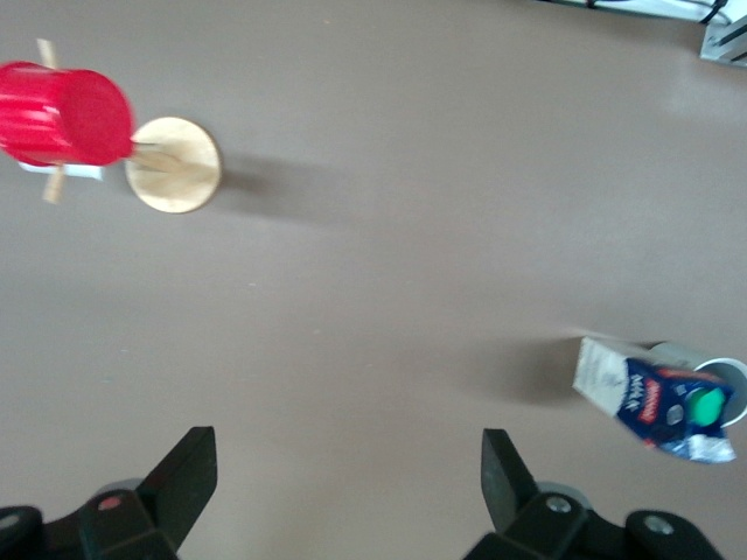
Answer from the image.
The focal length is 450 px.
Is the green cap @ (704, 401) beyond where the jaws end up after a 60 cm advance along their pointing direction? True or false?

false

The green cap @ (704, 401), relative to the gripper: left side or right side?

right

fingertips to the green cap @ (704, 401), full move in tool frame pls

right: 31.4 cm, then down: 6.9 cm, then forward: 24.8 cm

